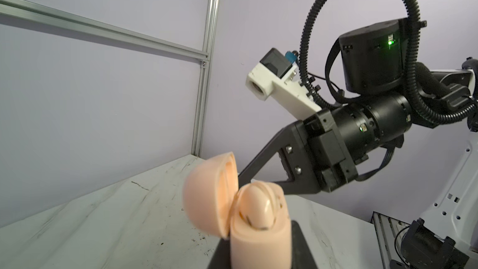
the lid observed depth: 7 cm
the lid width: 2 cm
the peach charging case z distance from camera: 7 cm
